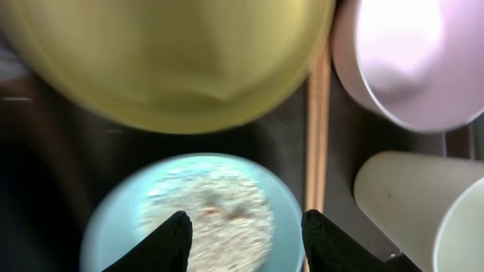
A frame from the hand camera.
<question>do i go right to grab the rice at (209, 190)? Answer yes or no.</question>
<answer>No.</answer>
<question>Please tell me the depth of the rice as seen from the camera. (Unit: mm) Roughly is fine.</question>
<answer>172 mm.</answer>
